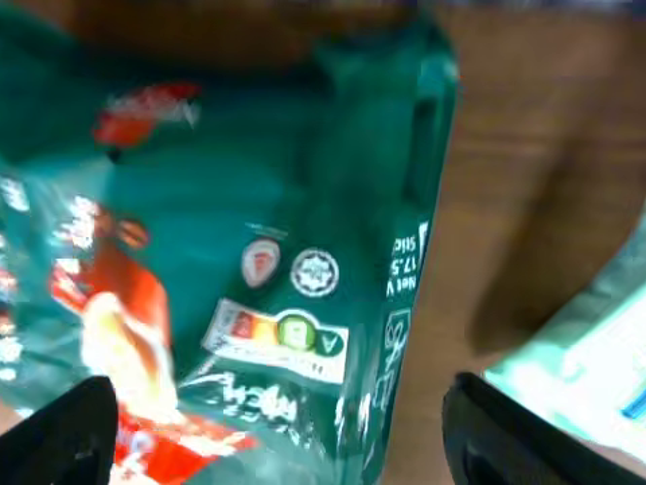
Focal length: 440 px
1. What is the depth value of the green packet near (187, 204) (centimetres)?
13.8
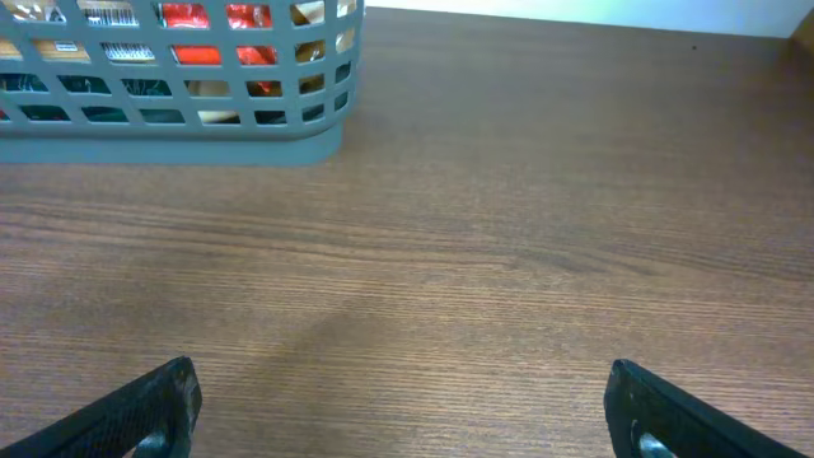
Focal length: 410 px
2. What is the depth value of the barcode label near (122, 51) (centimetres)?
23.2
